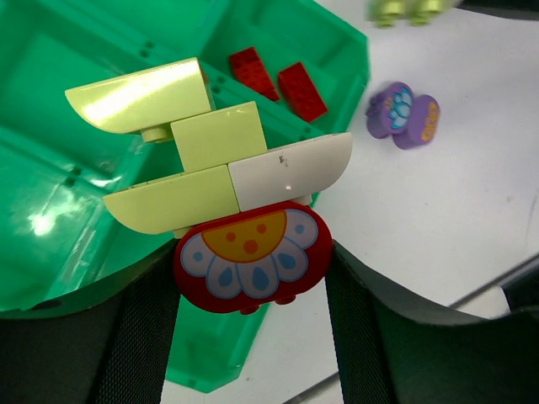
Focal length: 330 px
The red lego located at 300,93 or the yellow-green lego located at 227,135, which one is longer in real life?
=> The red lego.
The red lego located at 300,93 is fixed in place. Closer to the camera or farther from it: which way does the yellow-green lego located at 227,135 have to go to reach it?
=> Farther.
